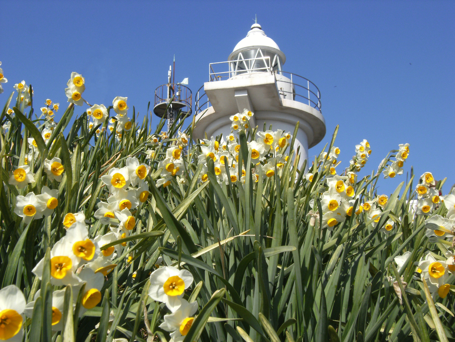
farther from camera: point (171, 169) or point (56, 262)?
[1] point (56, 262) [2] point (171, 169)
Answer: 2
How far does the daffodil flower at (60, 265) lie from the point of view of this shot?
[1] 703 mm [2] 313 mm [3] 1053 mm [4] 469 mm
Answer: 2
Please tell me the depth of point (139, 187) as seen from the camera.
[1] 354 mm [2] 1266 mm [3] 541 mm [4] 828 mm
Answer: 1
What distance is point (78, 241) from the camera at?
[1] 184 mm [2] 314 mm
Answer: 2
